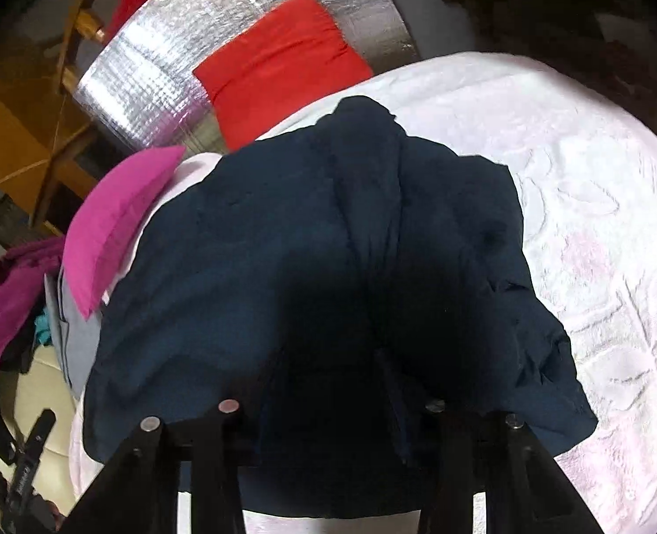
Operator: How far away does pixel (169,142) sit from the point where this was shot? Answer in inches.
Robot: 27.9 inches
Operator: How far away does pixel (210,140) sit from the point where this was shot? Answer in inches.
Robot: 29.5 inches
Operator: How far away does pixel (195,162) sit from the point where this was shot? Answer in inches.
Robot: 20.5 inches
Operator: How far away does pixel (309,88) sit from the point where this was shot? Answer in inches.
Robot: 19.4 inches
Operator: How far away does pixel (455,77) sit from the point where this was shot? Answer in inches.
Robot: 11.3 inches
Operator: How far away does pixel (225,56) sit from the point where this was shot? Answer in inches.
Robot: 19.7 inches
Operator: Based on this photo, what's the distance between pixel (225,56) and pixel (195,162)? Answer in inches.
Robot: 12.2 inches
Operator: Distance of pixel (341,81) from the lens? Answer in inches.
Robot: 19.2 inches
